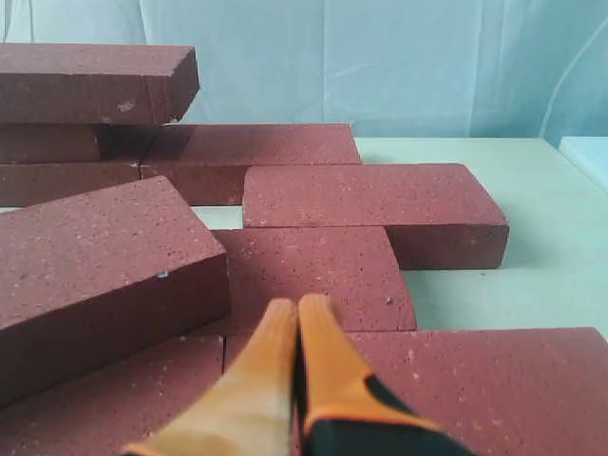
**Question:** From where the camera is, is the flat bricks located at (318,275) the more distant one compared to pixel (221,413)?
**Answer:** yes

**Question:** How far is pixel (191,122) from me, looking through this camera in mm?
**Answer:** 691 mm or so.

**Question:** camera to pixel (596,18) distance pls
Give it in mm.
**Answer:** Depth: 621 mm.

**Question:** depth from camera for pixel (219,270)
Give it in mm.
**Answer:** It's about 285 mm away.

**Question:** What's the depth to pixel (347,302) in mm?
**Answer:** Somewhere near 319 mm.

**Question:** Range to pixel (301,31) in mm?
**Answer:** 628 mm, roughly.

